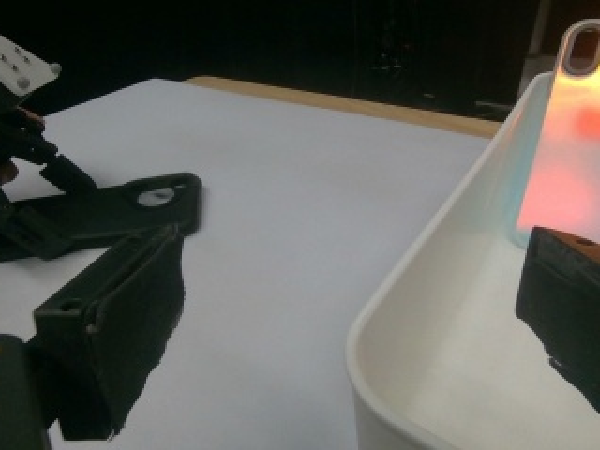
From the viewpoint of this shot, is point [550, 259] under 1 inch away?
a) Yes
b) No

b

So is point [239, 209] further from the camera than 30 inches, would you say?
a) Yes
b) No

b

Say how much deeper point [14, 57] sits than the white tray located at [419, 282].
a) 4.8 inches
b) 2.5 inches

a

